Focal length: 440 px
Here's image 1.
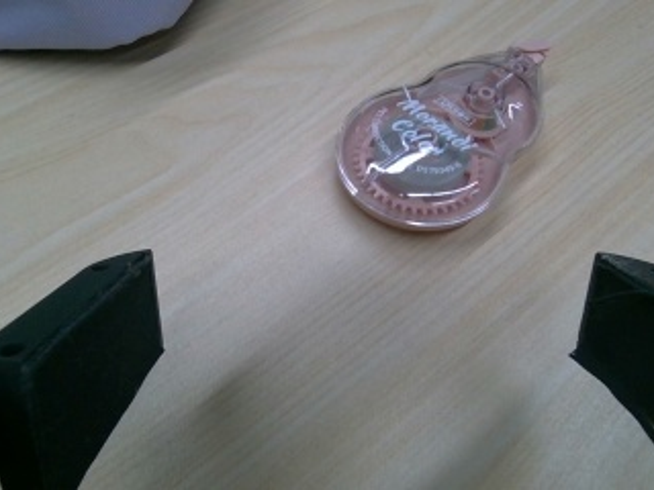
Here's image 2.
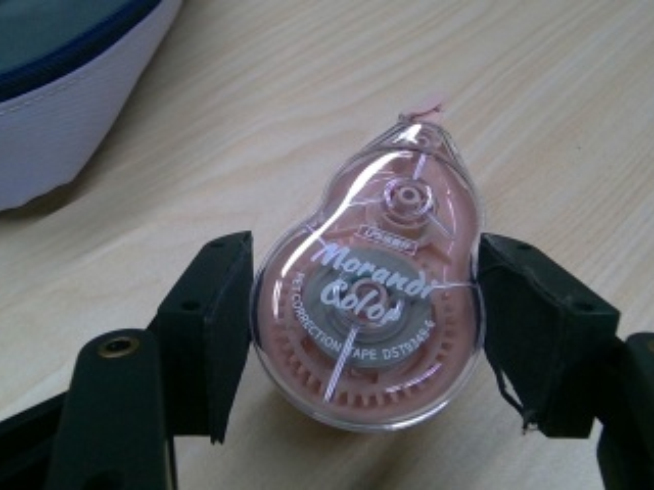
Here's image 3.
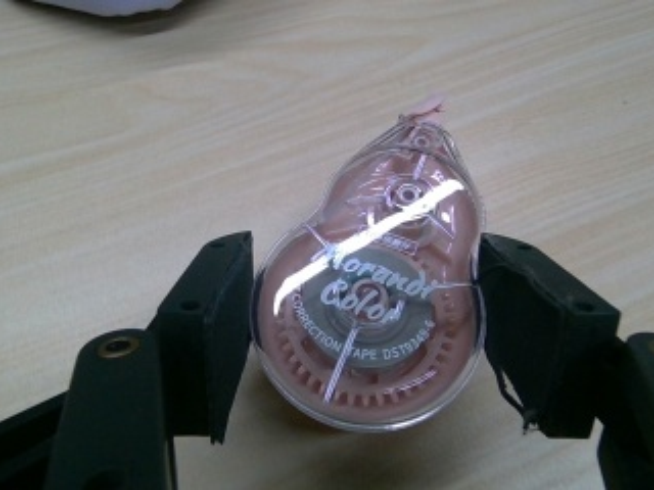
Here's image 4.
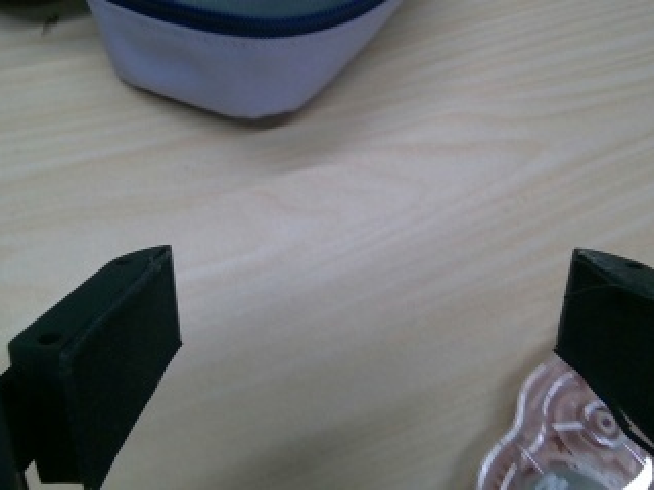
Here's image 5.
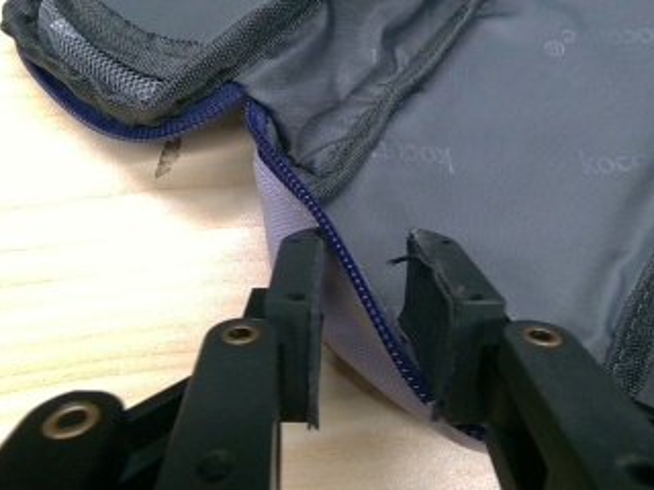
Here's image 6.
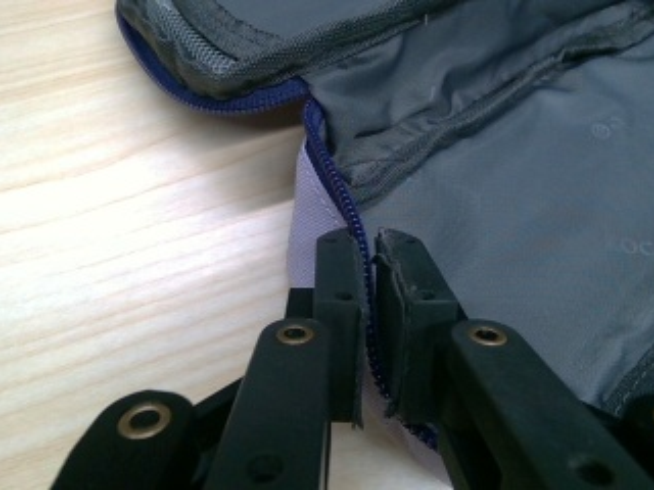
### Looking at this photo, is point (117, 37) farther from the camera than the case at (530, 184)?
yes

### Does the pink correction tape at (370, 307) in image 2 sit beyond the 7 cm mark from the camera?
yes

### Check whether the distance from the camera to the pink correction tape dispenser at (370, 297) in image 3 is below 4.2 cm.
no

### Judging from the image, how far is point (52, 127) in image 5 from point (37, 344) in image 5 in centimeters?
about 7.1 cm

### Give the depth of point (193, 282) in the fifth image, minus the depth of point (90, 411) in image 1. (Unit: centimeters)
6.2 cm

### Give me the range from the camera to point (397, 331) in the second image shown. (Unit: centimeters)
about 8.6 cm

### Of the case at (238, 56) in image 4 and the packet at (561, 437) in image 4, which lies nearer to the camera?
the packet

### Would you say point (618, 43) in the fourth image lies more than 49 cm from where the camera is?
no

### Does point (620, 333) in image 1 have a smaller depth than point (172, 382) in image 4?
yes

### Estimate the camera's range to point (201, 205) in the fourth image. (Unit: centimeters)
about 16.8 cm

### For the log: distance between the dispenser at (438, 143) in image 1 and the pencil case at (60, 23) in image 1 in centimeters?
about 13.6 cm

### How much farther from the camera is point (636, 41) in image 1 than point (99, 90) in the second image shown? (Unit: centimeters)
3.6 cm

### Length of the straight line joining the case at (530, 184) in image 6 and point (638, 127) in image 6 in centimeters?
about 5.9 cm

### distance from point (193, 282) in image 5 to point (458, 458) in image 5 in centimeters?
about 8.8 cm

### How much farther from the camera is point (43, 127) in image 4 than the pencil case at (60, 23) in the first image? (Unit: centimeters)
3.2 cm

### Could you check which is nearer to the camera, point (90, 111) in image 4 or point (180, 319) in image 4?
point (180, 319) in image 4

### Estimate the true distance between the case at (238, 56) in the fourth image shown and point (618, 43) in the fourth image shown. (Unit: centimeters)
about 20.3 cm

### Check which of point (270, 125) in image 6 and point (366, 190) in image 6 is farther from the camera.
point (270, 125) in image 6

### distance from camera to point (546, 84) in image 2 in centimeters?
about 19.6 cm

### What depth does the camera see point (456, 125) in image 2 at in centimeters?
about 18.1 cm

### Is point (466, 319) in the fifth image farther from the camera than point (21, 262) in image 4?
no

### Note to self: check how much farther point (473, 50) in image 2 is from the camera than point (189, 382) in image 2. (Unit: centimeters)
about 14.0 cm

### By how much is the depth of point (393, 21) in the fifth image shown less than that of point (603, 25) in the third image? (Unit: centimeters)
4.4 cm

